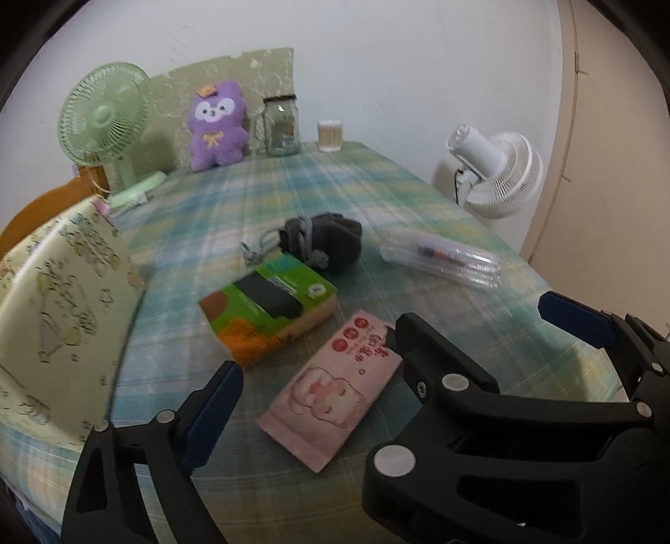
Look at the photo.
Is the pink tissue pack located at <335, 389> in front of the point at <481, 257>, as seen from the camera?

Yes.

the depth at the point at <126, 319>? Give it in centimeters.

About 14.8 centimeters.

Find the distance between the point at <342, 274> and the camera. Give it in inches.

About 7.8 inches.

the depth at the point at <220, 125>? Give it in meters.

About 0.422 meters.

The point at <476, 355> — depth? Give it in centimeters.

About 14.1 centimeters.

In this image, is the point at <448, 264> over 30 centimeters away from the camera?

No.

